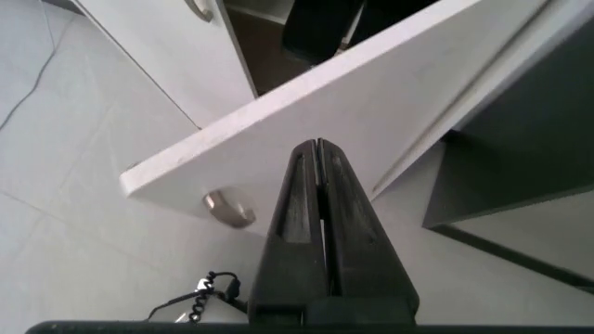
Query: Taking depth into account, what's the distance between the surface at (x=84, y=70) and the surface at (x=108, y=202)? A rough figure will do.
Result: 55 cm.
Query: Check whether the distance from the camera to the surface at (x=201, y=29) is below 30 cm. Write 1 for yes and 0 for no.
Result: 0
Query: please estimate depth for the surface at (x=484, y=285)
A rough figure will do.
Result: 91 cm.
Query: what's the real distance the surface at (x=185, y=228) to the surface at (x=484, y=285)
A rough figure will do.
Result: 96 cm.
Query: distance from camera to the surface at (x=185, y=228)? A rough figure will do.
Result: 103 cm.
